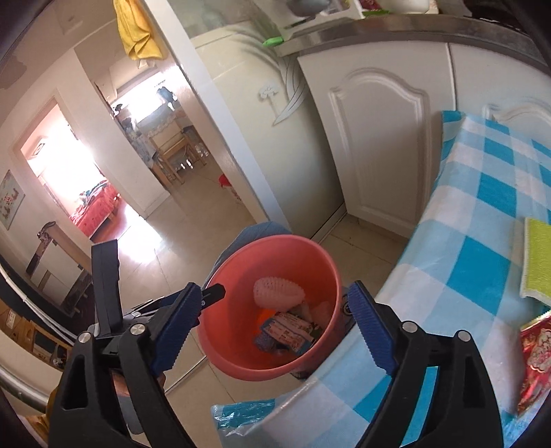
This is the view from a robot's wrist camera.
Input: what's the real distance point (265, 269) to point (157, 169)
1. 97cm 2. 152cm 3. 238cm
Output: 3
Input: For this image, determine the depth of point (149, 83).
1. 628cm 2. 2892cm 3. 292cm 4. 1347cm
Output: 3
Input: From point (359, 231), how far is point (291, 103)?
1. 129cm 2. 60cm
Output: 2
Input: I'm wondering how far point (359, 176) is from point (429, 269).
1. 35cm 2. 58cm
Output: 2
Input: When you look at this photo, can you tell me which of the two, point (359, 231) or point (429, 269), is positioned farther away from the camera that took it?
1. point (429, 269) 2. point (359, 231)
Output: 2
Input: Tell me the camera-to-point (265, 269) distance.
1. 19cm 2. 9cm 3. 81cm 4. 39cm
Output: 4
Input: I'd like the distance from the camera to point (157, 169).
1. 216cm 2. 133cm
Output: 1
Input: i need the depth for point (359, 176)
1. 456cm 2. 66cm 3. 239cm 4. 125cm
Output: 2
